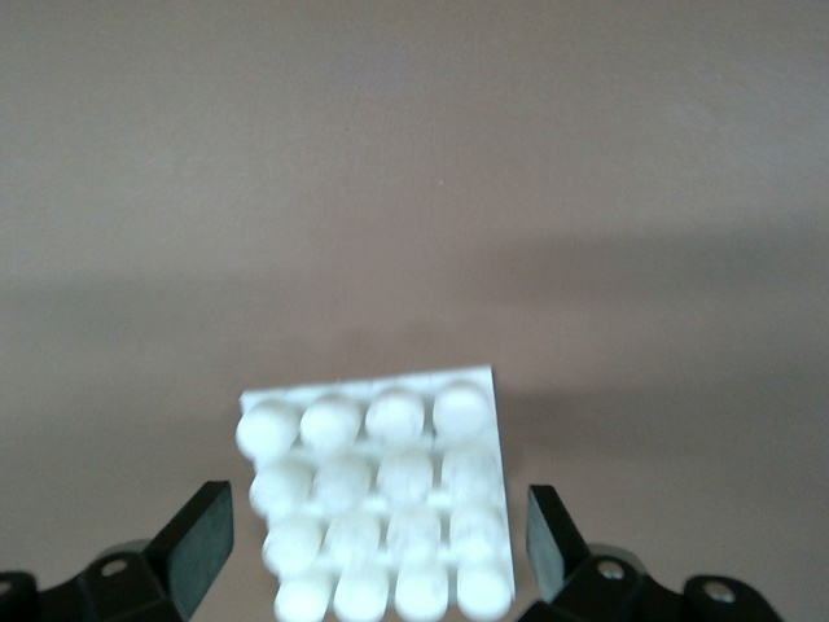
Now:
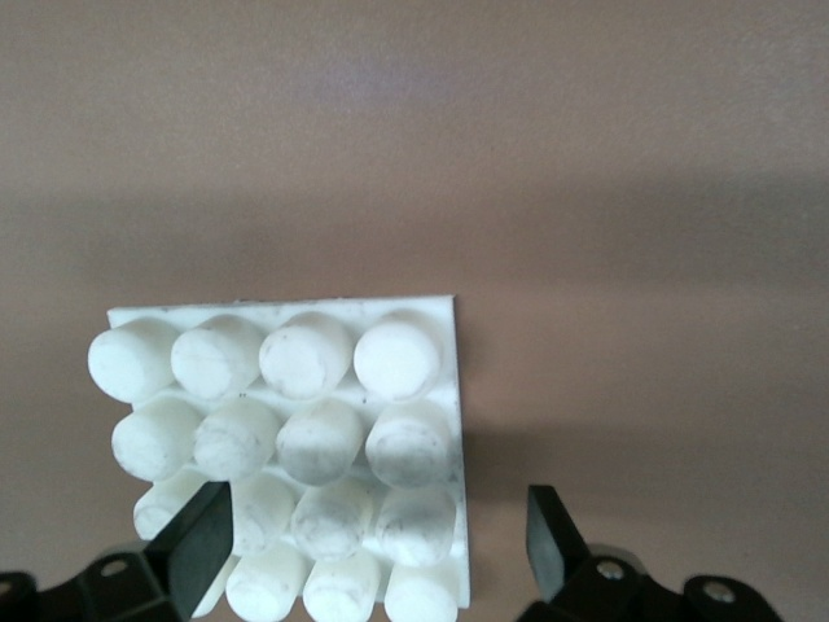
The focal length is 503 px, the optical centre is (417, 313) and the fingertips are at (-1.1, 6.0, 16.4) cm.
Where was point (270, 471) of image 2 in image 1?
[369, 503]
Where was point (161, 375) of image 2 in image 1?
[289, 440]
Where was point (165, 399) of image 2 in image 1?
[287, 458]
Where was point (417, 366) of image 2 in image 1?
[476, 416]
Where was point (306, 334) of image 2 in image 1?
[400, 401]
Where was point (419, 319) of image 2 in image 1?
[471, 384]
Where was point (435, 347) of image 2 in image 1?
[486, 402]
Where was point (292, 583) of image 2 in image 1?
[385, 590]
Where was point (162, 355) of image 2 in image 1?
[290, 425]
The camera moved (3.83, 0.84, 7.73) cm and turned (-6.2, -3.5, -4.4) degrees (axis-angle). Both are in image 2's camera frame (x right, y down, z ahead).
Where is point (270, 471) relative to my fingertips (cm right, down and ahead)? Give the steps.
In image 1: (369, 503)
Lens distortion: small
Without the rotation = (369, 503) rotated by (6.2, 3.5, 4.4) degrees = (389, 439)
Disparity in x = 389 - 270 = 119 px
Pixels from centre = 389 - 417 = -28 px
Depth = (focal length * move right - pixels from centre * move ahead) / disparity = (503 * 3.83 - (-28) * 7.73) / 119 = (1926.49 - (-216.44)) / 119 = 2142.93 / 119 = 18.0 cm
Right of the camera = (x - centre x) * depth / focal length = (270 - 417) * 18.0 / 503 = -5.3 cm
Down from the camera = (y - centre y) * depth / focal length = (471 - 313) * 18.0 / 503 = 5.7 cm
From the fingertips = (right, down, depth) - fingertips = (-5.3, 5.7, 18.0) - (-1.1, 6.0, 16.4) = (-4.2, -0.3, 1.6) cm
Would the fingertips close on that exact spot? no
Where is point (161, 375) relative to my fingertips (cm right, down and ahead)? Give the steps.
In image 1: (289, 440)
Lens distortion: small
Without the rotation = (289, 440) rotated by (6.2, 3.5, 4.4) degrees = (316, 374)
Disparity in x = 316 - 161 = 155 px
Pixels from centre = 316 - 417 = -101 px
Depth = (focal length * move right - pixels from centre * move ahead) / disparity = (503 * 3.83 - (-101) * 7.73) / 155 = (1926.49 - (-780.73)) / 155 = 2707.22 / 155 = 17.5 cm
Right of the camera = (x - centre x) * depth / focal length = (161 - 417) * 17.5 / 503 = -8.9 cm
Down from the camera = (y - centre y) * depth / focal length = (375 - 313) * 17.5 / 503 = 2.2 cm
From the fingertips = (right, down, depth) - fingertips = (-8.9, 2.2, 17.5) - (-1.1, 6.0, 16.4) = (-7.8, -3.8, 1.1) cm
Would the fingertips close on that exact spot? no
